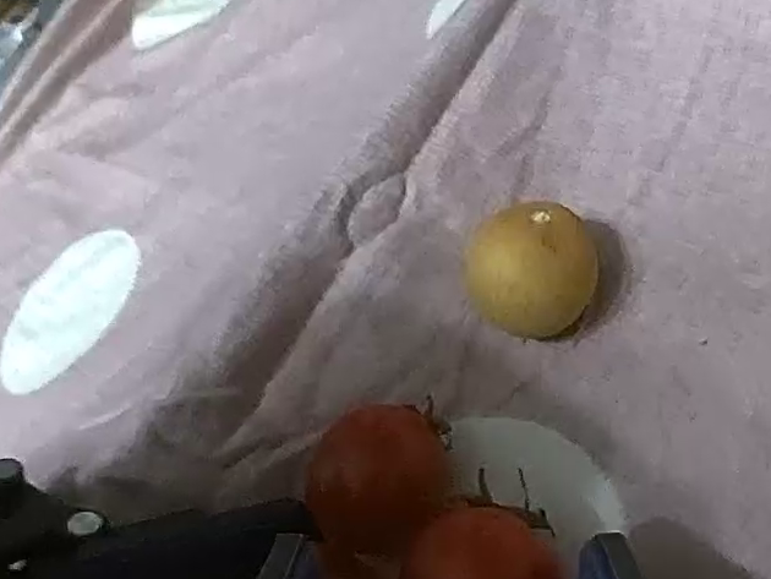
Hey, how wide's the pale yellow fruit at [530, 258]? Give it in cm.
Somewhere near 2.7 cm.
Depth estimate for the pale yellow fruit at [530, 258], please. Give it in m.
About 0.147 m from the camera.
